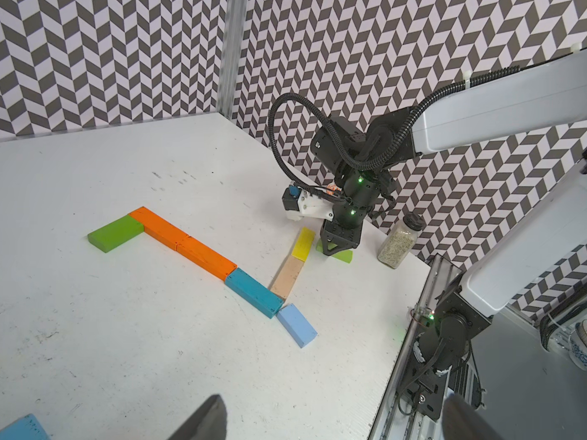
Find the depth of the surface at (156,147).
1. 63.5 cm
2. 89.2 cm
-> 1
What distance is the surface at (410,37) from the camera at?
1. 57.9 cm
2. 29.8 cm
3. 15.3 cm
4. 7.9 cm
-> 1
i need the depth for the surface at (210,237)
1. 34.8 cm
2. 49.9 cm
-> 2
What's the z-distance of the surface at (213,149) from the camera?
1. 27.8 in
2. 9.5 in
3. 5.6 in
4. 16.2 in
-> 1
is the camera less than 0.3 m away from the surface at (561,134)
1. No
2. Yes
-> 1
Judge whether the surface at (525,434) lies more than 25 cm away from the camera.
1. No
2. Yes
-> 2
